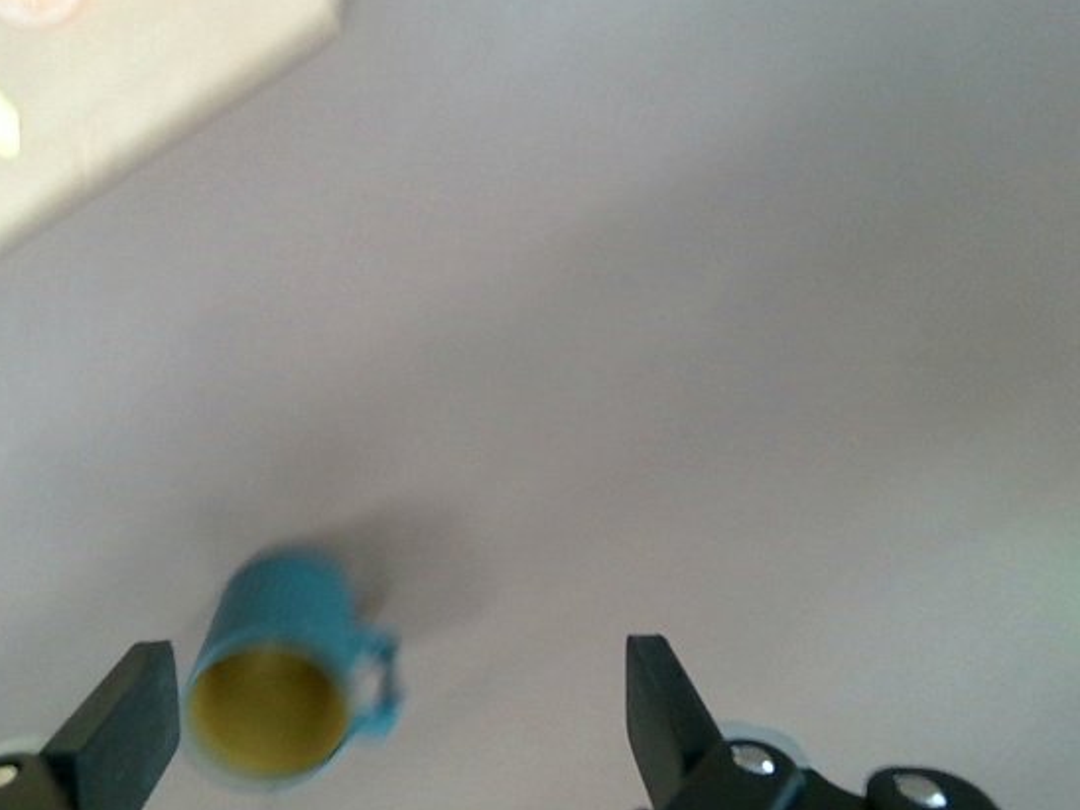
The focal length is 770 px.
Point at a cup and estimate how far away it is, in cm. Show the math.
Location: (302, 671)
Edge pixels: (290, 550), (290, 781)
Span in the image = 781 − 550 = 231 px
Actual span ≈ 12.0 cm
Distance = focal length × actual span / span in the image = 770 × 12.0 / 231 = 40.0 cm
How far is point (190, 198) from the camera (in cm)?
39.4
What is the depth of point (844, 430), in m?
0.463
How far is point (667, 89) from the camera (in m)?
0.410
